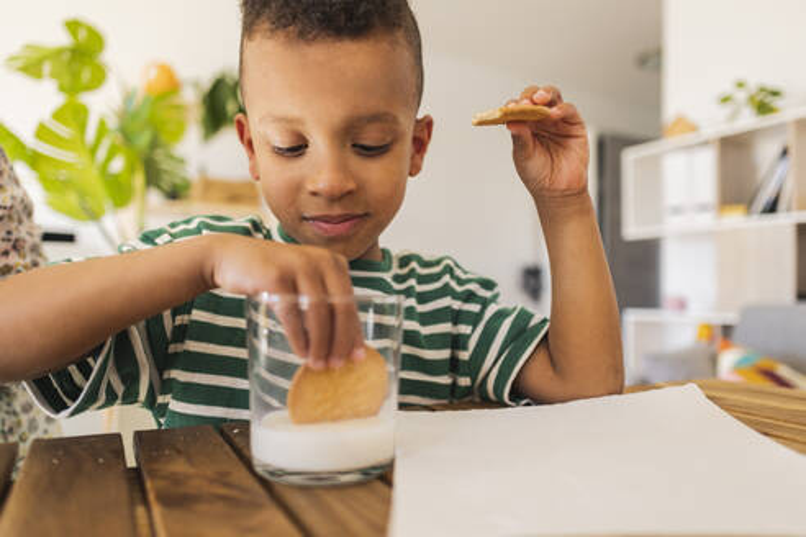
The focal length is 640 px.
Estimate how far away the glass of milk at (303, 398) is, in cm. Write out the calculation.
Edges: (304, 297), (306, 485)
True size ≈ 12.3 cm
Size in pixels = √((306 - 304)² + (485 - 297)²) = 188 px
Distance = focal length · true size / size in pixels = 640 · 12.3 / 188 = 41.9 cm
